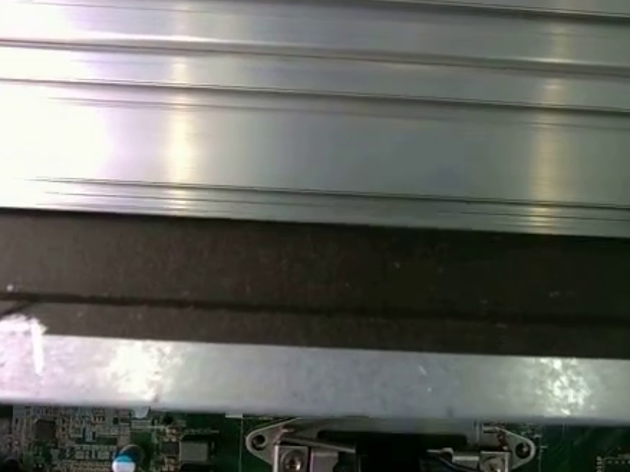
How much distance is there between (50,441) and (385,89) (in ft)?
0.59

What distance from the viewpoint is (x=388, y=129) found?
0.761ft

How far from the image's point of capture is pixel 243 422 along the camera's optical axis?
204 mm

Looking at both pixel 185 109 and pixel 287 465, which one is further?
pixel 185 109

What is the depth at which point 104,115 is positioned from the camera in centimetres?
23.5

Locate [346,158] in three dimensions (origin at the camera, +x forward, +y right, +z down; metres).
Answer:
(0.234, 0.013, -0.032)

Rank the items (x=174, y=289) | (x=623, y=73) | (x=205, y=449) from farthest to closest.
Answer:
(x=623, y=73), (x=205, y=449), (x=174, y=289)

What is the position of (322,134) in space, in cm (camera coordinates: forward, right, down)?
(23.3, 0.3, -4.2)

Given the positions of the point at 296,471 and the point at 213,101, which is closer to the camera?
the point at 296,471

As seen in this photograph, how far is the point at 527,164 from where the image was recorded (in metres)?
0.23

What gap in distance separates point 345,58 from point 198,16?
6.2 centimetres

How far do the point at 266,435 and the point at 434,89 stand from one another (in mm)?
148

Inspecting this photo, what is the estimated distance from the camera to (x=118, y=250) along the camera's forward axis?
55 mm

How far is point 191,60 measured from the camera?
0.759 feet

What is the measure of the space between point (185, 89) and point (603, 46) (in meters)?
0.17

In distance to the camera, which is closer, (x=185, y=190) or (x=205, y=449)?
(x=205, y=449)

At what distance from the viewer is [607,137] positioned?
0.23 metres

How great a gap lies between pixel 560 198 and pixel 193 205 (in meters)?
0.15

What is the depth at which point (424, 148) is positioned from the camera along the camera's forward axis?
0.761 feet

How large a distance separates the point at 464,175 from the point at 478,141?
15 mm

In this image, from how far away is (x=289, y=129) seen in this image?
0.765 ft

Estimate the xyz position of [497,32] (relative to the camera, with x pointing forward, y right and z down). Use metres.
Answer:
(0.227, 0.075, -0.084)

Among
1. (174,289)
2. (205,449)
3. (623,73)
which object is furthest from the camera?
(623,73)
